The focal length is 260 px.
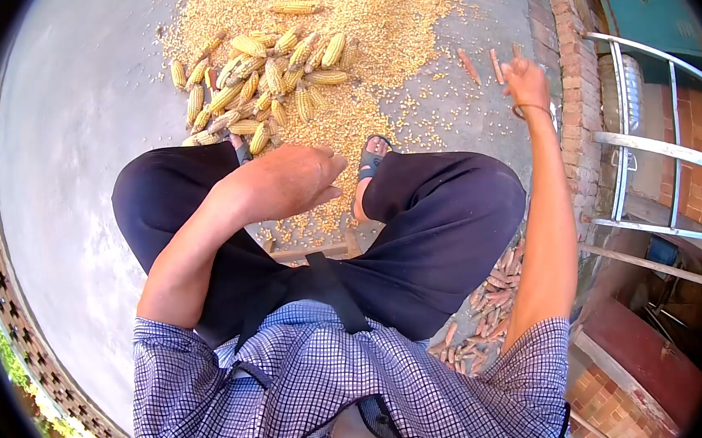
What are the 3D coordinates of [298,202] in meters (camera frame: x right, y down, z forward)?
(-0.049, -0.015, 0.236)

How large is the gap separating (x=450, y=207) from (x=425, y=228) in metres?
0.048

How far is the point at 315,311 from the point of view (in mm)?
336

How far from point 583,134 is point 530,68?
77.5 cm

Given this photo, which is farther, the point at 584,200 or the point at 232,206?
the point at 584,200

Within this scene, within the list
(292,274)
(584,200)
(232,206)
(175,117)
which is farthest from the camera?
(584,200)

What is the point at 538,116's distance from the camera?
256mm

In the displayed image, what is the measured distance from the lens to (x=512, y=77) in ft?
0.941

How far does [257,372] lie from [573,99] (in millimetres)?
1270

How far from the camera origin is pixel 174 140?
0.602 metres

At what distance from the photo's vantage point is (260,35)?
512 millimetres

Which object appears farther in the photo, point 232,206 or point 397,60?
point 397,60

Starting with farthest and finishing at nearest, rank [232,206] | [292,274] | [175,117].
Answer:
[175,117] → [292,274] → [232,206]

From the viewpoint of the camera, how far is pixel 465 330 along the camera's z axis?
3.254 feet

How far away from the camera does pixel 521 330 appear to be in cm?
24.7

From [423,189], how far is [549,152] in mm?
201

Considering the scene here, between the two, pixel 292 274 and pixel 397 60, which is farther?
pixel 397 60

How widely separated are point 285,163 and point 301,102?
442 mm

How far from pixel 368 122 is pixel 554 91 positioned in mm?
835

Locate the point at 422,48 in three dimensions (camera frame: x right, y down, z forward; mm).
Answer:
(209, -511, 615)

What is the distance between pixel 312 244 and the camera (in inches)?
30.41

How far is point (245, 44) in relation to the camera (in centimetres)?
47.4

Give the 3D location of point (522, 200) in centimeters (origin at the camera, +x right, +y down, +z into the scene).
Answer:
(22.4, -2.3, 27.9)
